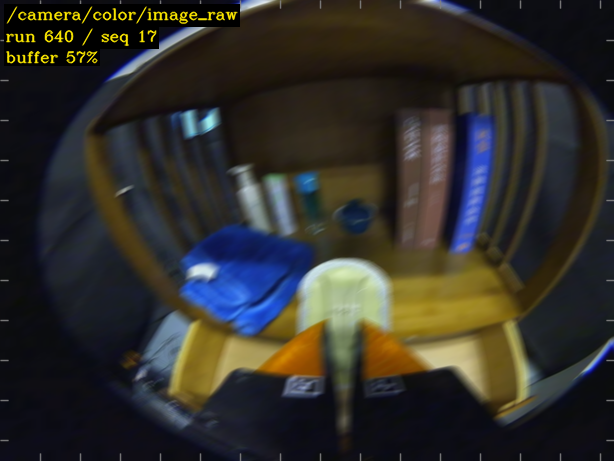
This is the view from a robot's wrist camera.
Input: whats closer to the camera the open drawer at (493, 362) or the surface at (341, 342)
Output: the surface at (341, 342)
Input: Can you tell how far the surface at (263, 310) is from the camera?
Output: 25.8 cm
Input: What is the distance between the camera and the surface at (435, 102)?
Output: 29.2 cm
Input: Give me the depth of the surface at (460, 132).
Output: 21.0 cm
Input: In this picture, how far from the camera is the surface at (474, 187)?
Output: 22.3 cm
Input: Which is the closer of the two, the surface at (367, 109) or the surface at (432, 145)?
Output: the surface at (432, 145)
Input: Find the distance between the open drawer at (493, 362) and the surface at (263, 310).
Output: 36.8 cm
